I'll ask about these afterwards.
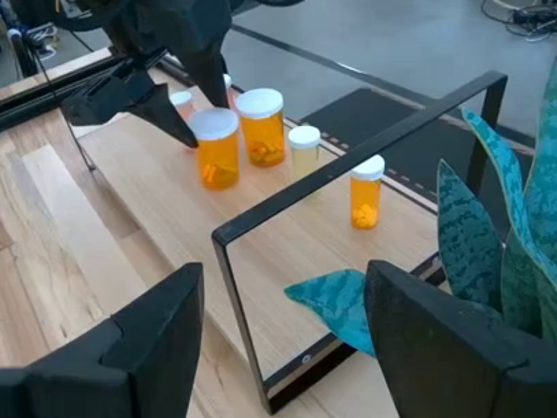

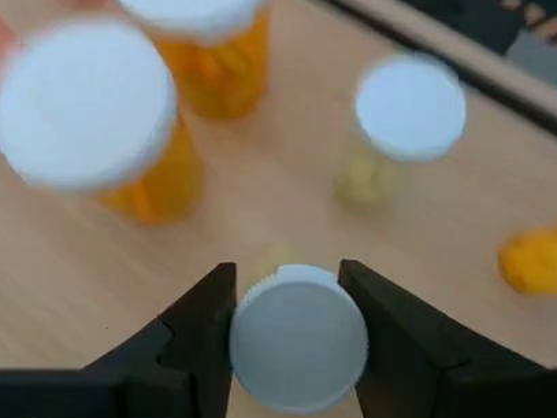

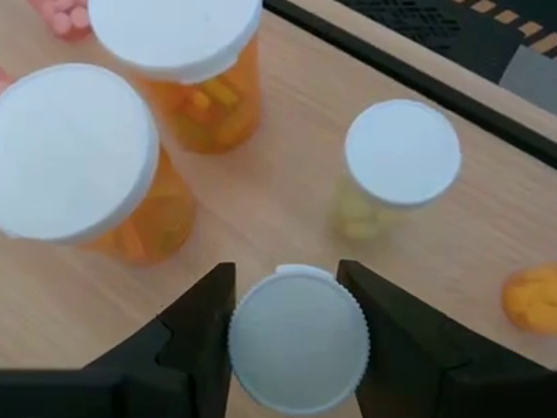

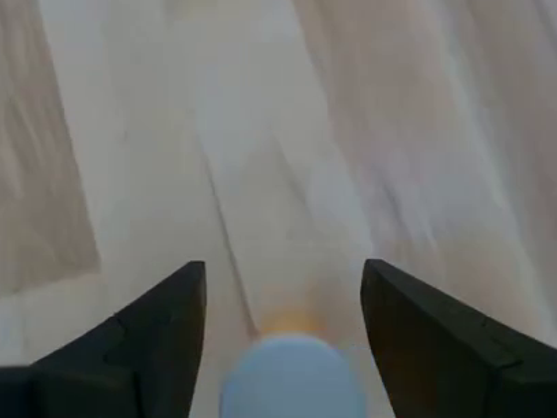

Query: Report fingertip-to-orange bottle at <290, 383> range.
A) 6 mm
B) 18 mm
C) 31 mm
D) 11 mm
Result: C) 31 mm
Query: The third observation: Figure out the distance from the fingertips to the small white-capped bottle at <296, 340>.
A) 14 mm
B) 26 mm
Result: B) 26 mm
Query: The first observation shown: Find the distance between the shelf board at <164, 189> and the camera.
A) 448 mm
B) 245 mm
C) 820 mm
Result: A) 448 mm
